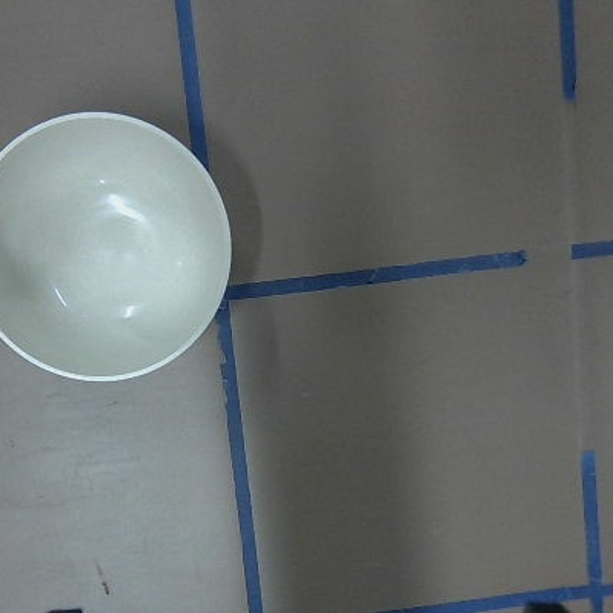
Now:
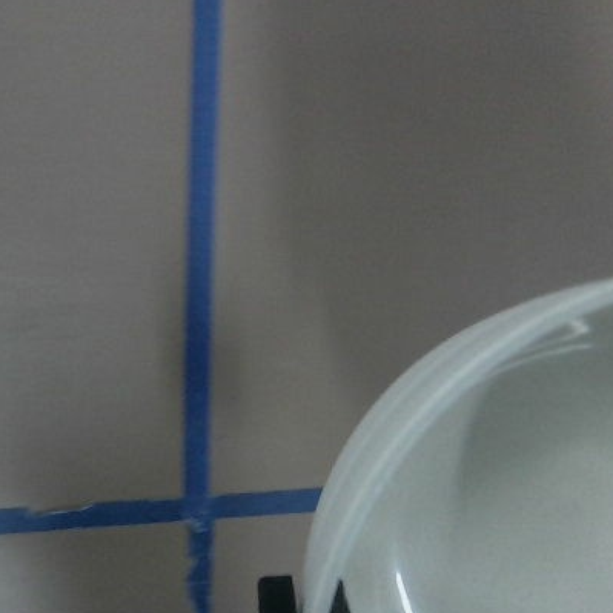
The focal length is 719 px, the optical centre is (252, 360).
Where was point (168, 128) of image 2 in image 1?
[200, 39]
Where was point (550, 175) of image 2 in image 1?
[443, 37]
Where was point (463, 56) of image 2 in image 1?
out of view
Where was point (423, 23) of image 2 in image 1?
out of view
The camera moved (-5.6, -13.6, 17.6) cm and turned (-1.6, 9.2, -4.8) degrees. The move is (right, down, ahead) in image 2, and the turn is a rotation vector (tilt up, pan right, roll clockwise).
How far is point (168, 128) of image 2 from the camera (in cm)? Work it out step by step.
Match in image 1: (200, 39)
Lens distortion: small
Without the rotation = (200, 39) rotated by (1.6, -9.2, 4.8) degrees = (109, -1)
Parallax in y = -1 - 128 = -129 px
Pixels from centre = -1 - 360 = -361 px
Depth = (focal length * move down - pixels from centre * move ahead) / parallax = (719 * (-13.6) - (-361) * 17.6) / (-129) = (-9778.4 - (-6353.6)) / (-129) = -3424.8 / (-129) = 26.5 cm
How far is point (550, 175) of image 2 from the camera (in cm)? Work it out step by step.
Match in image 1: (443, 37)
Lens distortion: small
Without the rotation = (443, 37) rotated by (1.6, -9.2, 4.8) degrees = (352, 35)
Parallax in x = 352 - 550 = -198 px
Pixels from centre = 352 - 252 = 100 px
Depth = (focal length * move right - pixels from centre * move ahead) / parallax = (719 * (-5.6) - 100 * 17.6) / (-198) = (-4026.4 - 1760) / (-198) = -5786.4 / (-198) = 29.2 cm
